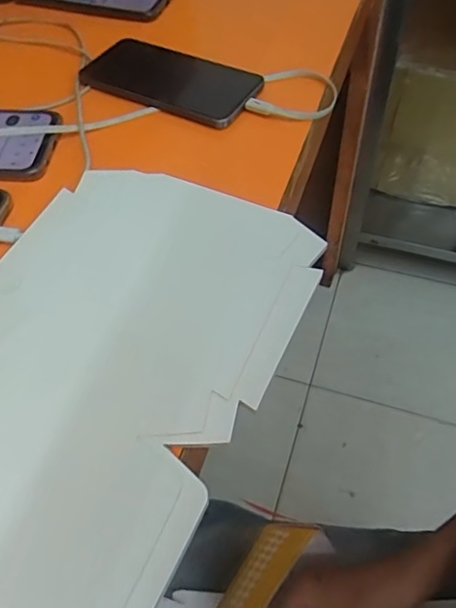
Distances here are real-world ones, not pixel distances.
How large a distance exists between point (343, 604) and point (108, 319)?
0.26 meters

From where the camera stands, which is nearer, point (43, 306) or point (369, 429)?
point (43, 306)

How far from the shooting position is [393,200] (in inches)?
50.86

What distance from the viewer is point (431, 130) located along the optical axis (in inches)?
44.64

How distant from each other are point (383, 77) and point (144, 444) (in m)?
1.19

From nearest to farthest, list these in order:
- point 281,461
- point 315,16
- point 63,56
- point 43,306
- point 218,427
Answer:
point 218,427 < point 43,306 < point 63,56 < point 315,16 < point 281,461

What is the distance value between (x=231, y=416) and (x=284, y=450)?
857 millimetres

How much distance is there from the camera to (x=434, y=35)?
46.92 inches

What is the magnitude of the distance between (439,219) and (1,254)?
113.8 centimetres

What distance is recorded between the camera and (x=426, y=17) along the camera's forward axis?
118.2cm

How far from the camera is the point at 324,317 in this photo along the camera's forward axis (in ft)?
4.22

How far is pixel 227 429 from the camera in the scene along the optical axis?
287mm

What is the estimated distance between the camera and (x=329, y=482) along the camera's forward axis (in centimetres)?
106.9

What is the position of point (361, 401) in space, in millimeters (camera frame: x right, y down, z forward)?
(287, 209, 1155)

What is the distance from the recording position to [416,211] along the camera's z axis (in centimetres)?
128.7

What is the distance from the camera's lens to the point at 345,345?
124.3 centimetres

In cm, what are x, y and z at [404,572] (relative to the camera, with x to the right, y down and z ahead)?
(12.4, 19.0, 38.4)

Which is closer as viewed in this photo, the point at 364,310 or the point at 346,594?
the point at 346,594

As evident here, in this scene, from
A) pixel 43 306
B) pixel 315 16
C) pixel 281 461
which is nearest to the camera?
pixel 43 306

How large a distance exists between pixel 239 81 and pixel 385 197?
0.89m

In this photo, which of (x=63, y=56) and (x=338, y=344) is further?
(x=338, y=344)

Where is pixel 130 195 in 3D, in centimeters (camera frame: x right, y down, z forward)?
(-6.9, -7.8, 38.1)

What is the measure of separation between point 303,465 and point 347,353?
28.0 cm
